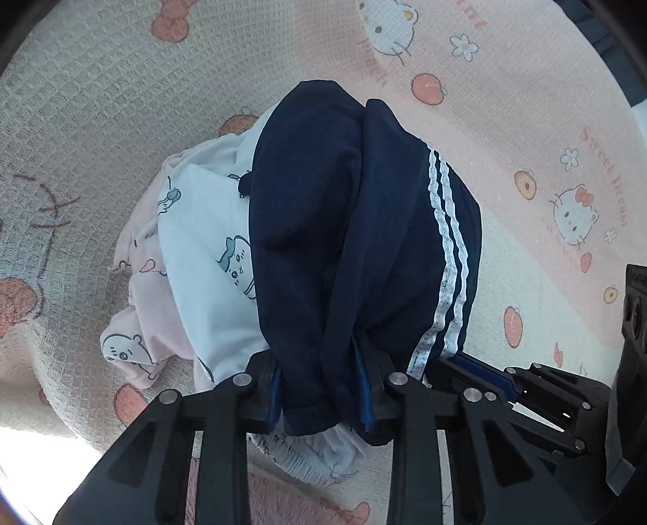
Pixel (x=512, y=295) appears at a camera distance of 18.1 cm.
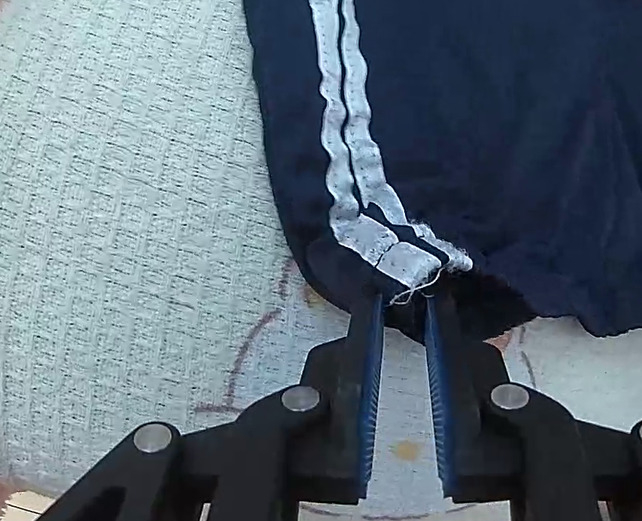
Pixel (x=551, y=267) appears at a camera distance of 18.3 cm.
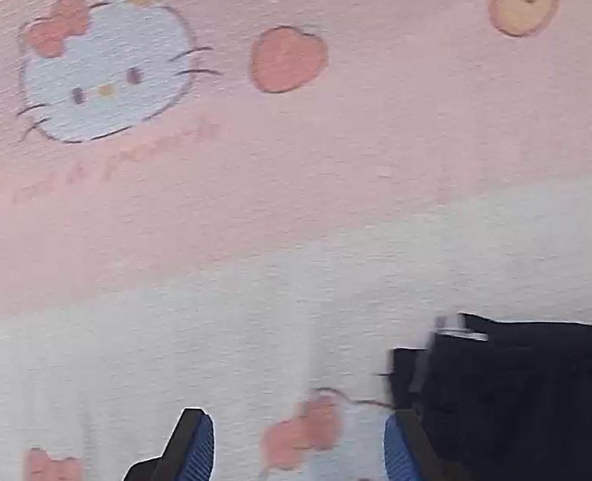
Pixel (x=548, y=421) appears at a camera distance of 21.1 cm.
